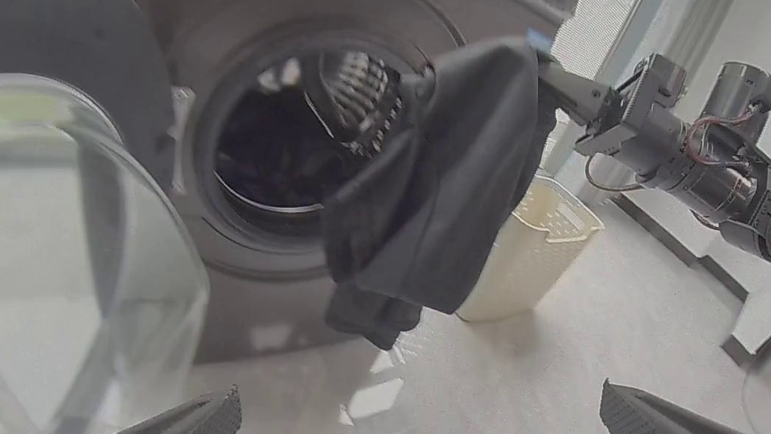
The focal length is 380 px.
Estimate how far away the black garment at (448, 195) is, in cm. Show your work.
Actual span ≈ 10.6 cm
Opposite edges: (377, 156), (501, 225)
Apparent span = √((501 − 377)² + (225 − 156)²) = 142 px
Depth = focal length × actual span ÷ apparent span = 380 × 10.6 ÷ 142 = 28.4 cm
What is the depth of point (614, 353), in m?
1.14
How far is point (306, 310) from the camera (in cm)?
65.7
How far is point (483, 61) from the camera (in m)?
0.26
